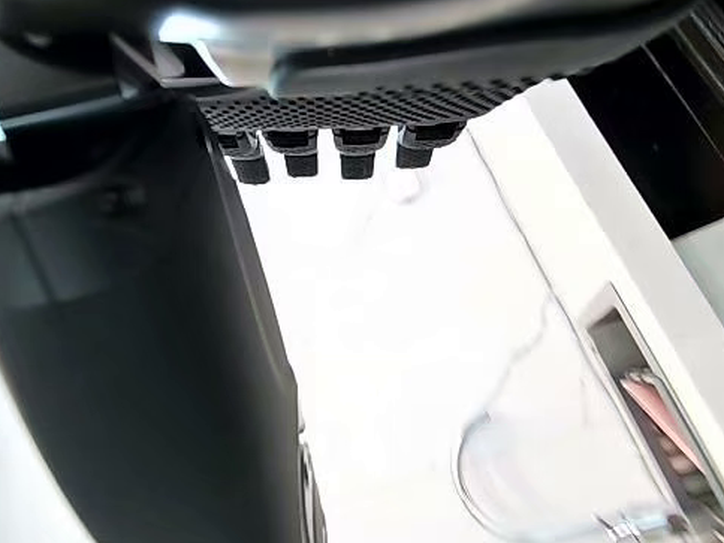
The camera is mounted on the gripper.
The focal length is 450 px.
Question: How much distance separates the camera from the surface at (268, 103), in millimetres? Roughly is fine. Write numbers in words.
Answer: eighty-three millimetres

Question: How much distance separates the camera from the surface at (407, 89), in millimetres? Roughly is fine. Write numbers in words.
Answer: seventy-two millimetres

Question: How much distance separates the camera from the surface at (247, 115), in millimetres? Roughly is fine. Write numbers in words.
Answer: ninety millimetres

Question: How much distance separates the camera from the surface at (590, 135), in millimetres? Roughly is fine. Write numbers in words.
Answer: four hundred forty-one millimetres

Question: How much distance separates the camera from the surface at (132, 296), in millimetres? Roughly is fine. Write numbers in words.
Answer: forty-eight millimetres

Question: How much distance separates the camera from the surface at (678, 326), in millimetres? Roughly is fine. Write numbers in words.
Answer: three hundred ninety-three millimetres

